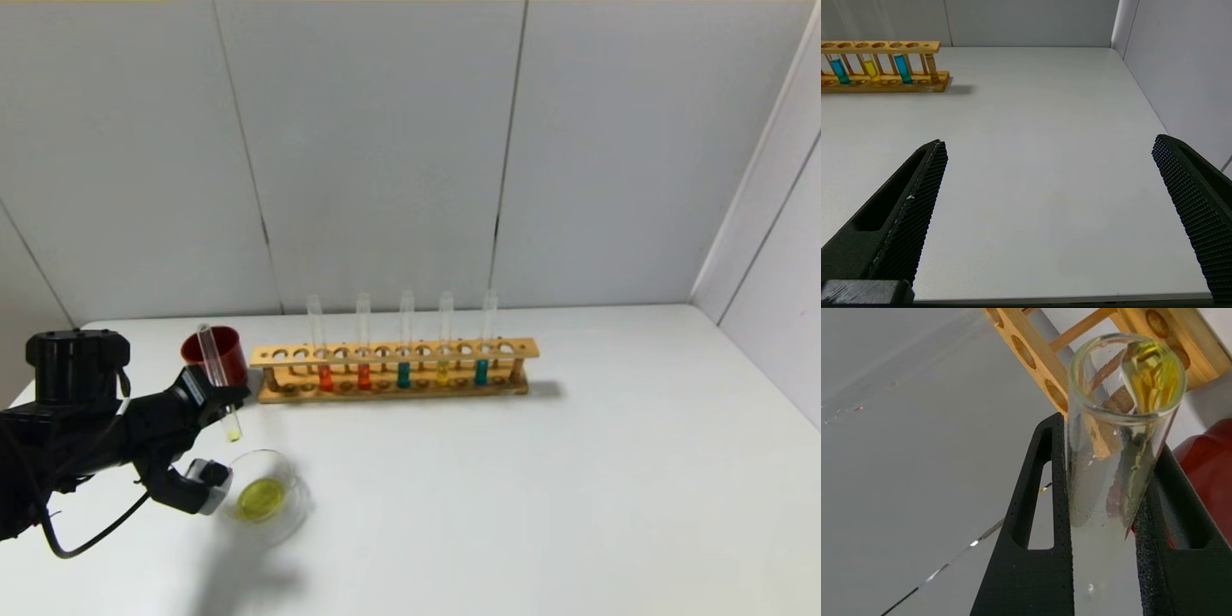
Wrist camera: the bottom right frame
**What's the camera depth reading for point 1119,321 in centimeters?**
roughly 25.3 centimetres

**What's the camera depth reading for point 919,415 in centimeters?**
roughly 42.1 centimetres

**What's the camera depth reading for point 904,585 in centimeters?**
roughly 42.3 centimetres

